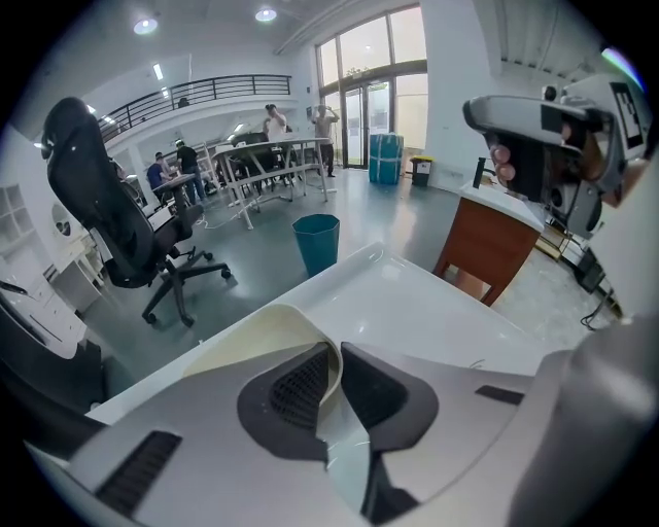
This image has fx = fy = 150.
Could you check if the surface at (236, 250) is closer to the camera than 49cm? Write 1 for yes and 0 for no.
0
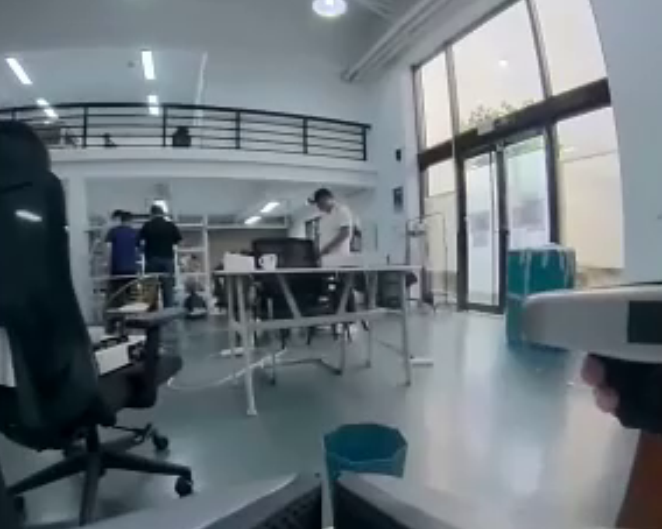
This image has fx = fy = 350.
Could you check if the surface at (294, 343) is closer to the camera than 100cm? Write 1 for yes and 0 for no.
0
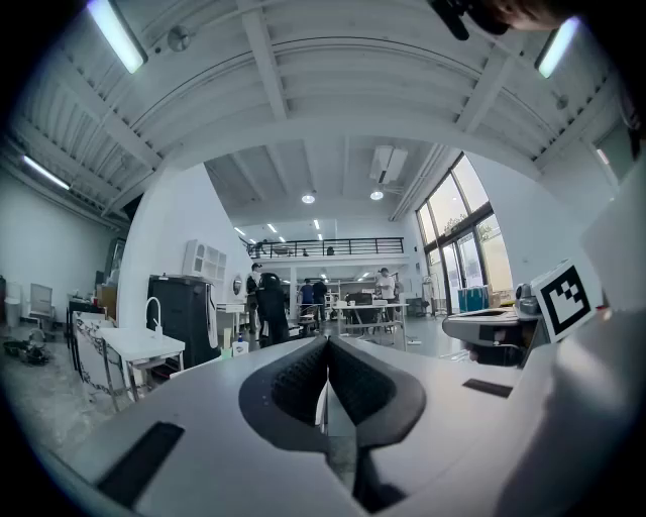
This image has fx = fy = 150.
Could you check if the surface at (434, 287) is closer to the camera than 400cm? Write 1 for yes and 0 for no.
0
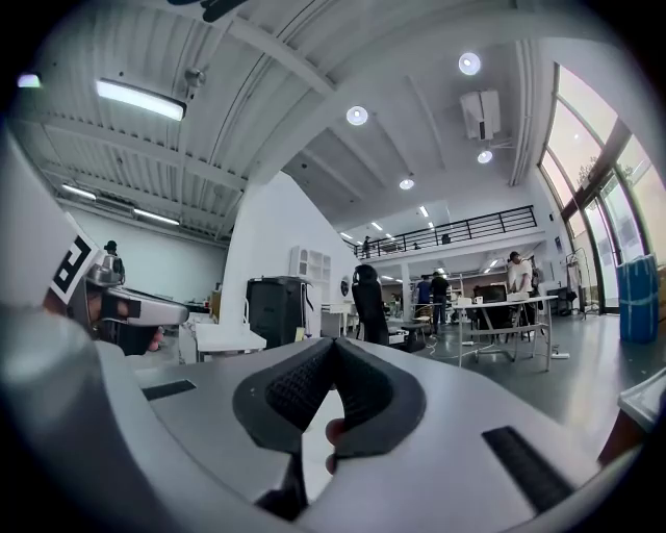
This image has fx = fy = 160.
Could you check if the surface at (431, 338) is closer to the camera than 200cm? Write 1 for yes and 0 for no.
0
